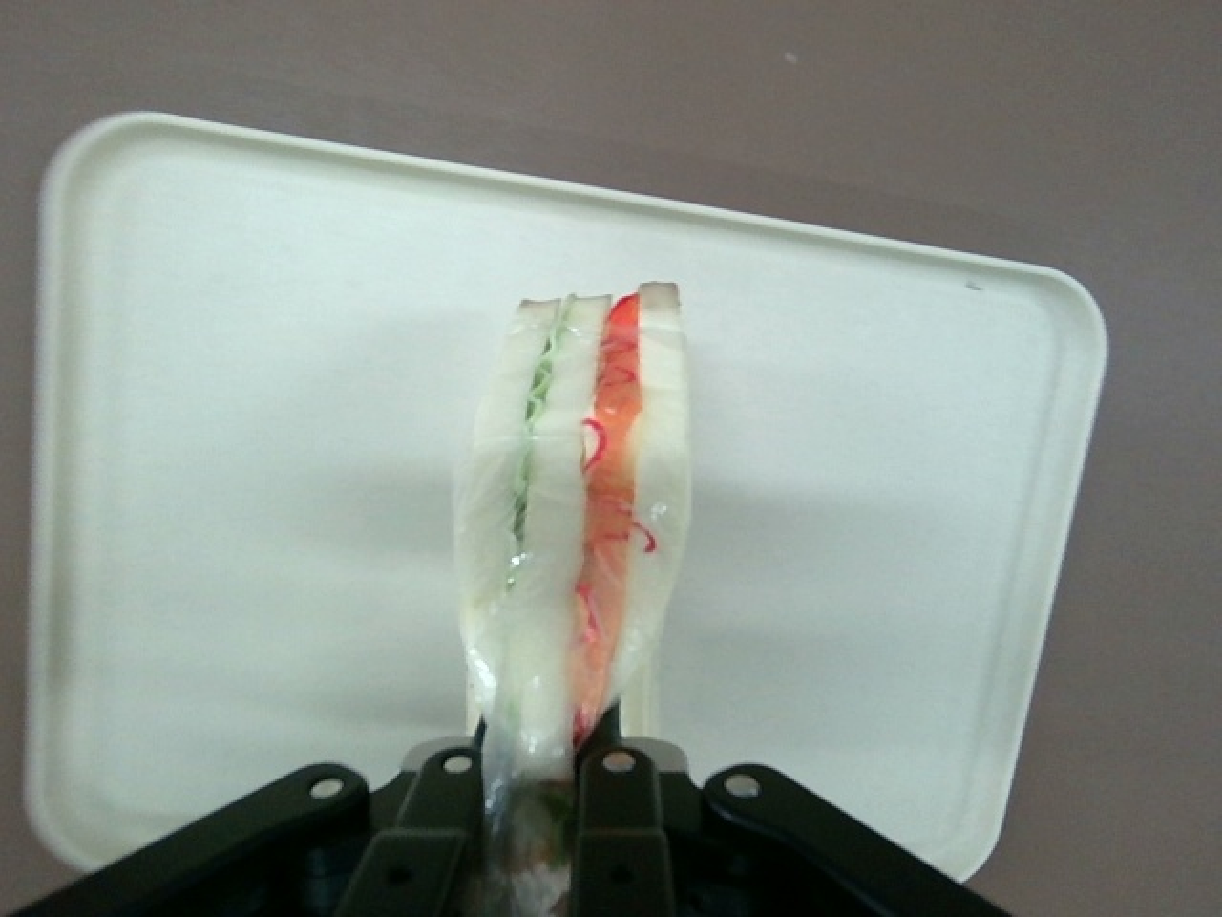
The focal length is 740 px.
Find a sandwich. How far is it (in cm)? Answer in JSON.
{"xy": [577, 505], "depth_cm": 14.0}
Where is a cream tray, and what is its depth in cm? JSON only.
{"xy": [231, 480], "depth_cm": 26.0}
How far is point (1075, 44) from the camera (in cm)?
27.9
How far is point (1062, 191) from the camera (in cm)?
28.7
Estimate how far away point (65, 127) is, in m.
0.24
